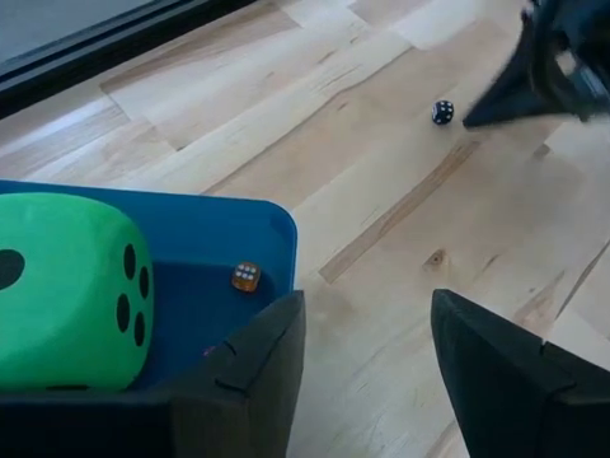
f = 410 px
To stretch a string straight from the camera to one object, which needs the longer string, the big green die near (32, 291) or the tiny orange die near (245, 276)? Answer: the tiny orange die
If I nudge the tiny orange die near (245, 276) closer to the big green die near (32, 291), which way does it travel in the photo, right or left? Answer: left
If a grayscale depth render shows close things white and distant things black, which would be blacker, the tiny orange die near (245, 276) or the big green die near (32, 291)? Answer: the tiny orange die
Suppose wrapping paper unrolled sideways across the frame reached the tiny orange die near (245, 276) first and the small dark die near (442, 113) second. Which edge, left or right, did it start at? Answer: left
